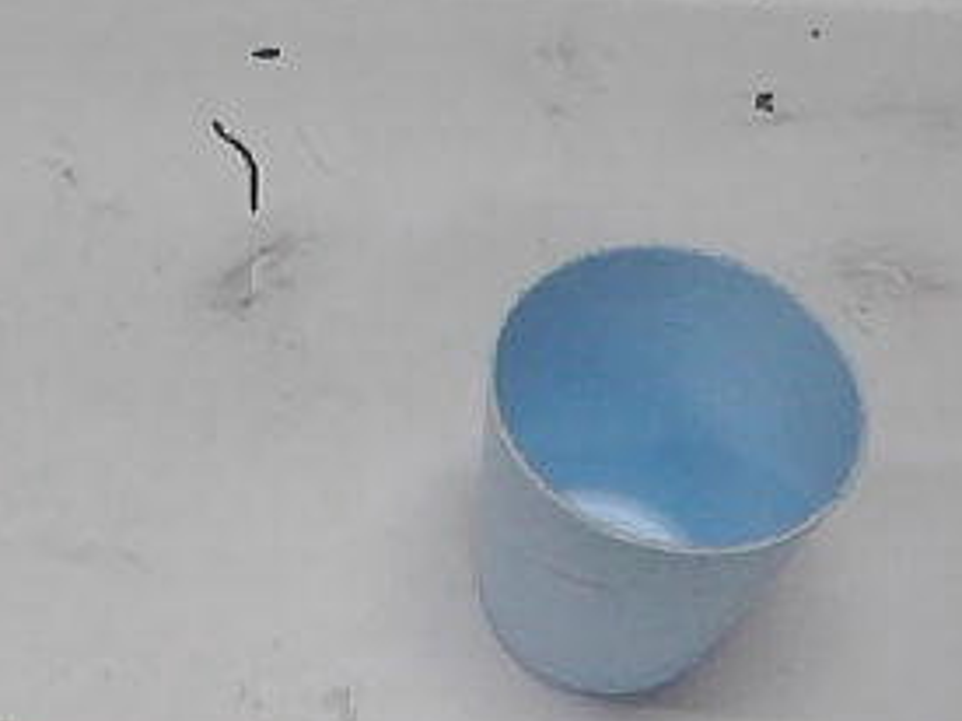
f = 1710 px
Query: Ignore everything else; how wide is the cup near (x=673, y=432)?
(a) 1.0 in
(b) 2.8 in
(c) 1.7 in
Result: b
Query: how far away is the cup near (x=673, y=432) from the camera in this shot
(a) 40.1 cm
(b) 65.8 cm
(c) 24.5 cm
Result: a
